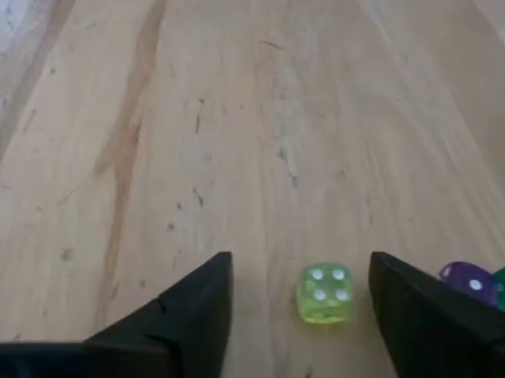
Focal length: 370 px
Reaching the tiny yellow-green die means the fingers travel 0.2 in right, 0.1 in down and 0.3 in back.
